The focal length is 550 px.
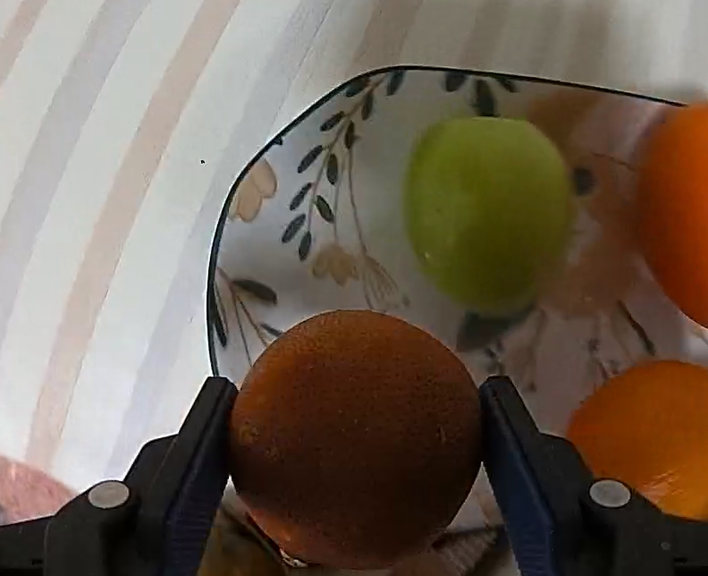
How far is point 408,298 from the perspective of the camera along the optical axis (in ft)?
0.619

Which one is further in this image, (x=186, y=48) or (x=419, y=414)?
(x=186, y=48)

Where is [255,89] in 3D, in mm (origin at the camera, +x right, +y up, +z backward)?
(-36, 71, -187)

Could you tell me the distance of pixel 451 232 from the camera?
0.145 metres

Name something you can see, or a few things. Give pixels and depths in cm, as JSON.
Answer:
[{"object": "small green fruit", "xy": [490, 215], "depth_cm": 14.1}, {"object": "striped counter", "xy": [65, 13], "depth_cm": 17.5}, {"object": "dark orange-brown fruit", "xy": [356, 438], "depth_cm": 9.3}]

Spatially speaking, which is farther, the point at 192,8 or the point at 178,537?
the point at 192,8

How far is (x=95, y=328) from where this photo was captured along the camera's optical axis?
7.23 inches

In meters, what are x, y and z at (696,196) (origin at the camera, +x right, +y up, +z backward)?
(0.106, 0.026, -0.143)

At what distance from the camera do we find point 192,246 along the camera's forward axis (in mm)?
187

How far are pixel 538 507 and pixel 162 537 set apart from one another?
0.055m

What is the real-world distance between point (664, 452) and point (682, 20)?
20.8 cm

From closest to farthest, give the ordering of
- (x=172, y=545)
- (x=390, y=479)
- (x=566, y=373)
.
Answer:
(x=172, y=545), (x=390, y=479), (x=566, y=373)

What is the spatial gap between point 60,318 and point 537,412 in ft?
0.597

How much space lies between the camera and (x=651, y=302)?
20.2cm

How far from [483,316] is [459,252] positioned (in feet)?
0.175

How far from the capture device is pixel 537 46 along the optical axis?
19.9 cm

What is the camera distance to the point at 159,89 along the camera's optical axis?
182 millimetres

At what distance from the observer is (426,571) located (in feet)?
0.665
